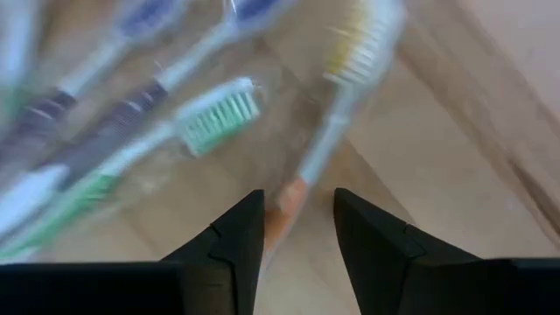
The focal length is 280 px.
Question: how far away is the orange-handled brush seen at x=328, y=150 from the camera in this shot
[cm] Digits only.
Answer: 10.5

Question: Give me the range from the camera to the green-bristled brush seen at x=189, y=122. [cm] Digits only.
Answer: 10.4

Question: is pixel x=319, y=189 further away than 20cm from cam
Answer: no

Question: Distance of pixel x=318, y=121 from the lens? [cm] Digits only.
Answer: 10.4

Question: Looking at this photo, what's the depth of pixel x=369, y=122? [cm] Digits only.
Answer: 10.3

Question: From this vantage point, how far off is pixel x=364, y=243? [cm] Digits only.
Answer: 8.0

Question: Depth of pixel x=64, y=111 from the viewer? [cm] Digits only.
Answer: 11.2

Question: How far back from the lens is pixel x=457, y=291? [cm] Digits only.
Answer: 4.5

